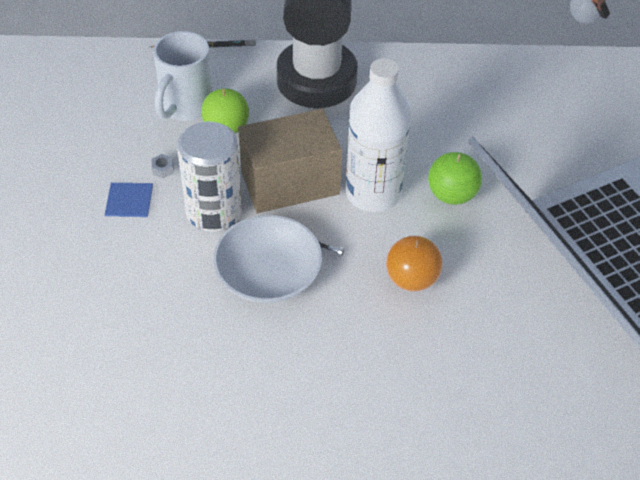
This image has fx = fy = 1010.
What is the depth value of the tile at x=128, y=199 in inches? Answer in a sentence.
The distance between the lens and the tile at x=128, y=199 is 47.4 inches.
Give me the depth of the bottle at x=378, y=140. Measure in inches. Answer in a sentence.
From the viewpoint of this photo, the bottle at x=378, y=140 is 43.7 inches away.
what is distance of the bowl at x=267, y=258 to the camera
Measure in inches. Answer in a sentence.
The bowl at x=267, y=258 has a depth from the camera of 45.3 inches.
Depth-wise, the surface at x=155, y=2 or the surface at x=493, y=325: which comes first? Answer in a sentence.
The surface at x=155, y=2 and the surface at x=493, y=325 differ in depth, and the closer of them is the surface at x=493, y=325.
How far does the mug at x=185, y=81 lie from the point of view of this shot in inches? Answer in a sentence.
The camera sees the mug at x=185, y=81 at a depth of 49.0 inches.
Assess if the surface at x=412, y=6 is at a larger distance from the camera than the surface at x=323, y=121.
yes
